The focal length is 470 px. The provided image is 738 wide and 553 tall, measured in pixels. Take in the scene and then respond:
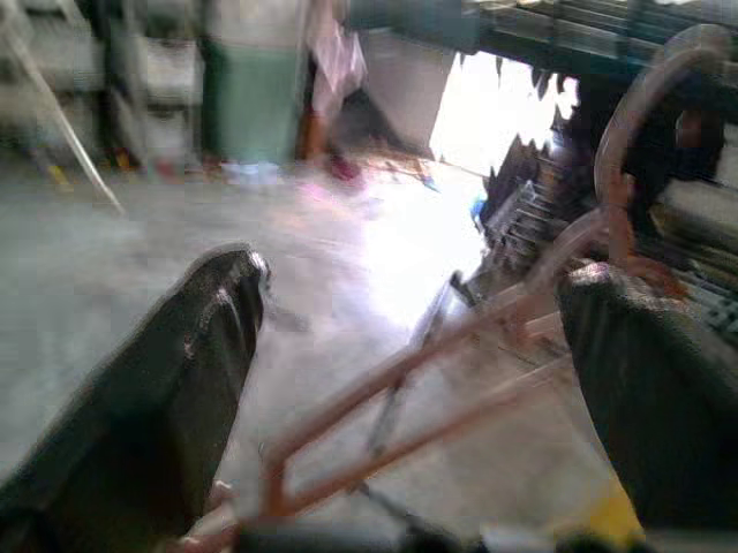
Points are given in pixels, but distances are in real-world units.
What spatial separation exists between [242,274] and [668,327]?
0.236ft

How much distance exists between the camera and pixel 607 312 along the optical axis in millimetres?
83

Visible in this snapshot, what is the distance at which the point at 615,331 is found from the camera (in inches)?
3.19

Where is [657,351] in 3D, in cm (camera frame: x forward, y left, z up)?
(7.1, -4.3, -1.2)

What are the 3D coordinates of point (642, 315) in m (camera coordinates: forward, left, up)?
(0.076, -0.044, -0.006)

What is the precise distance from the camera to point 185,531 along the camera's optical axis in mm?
72

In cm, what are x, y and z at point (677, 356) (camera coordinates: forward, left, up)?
(6.8, -4.4, -1.2)

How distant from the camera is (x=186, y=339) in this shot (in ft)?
0.225

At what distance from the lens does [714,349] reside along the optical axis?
6.7 cm

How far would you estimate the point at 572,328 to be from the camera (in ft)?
0.312

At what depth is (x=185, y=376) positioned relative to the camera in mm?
65

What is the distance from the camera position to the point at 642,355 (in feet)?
0.245

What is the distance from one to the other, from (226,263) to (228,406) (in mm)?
27

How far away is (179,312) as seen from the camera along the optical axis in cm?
7.4
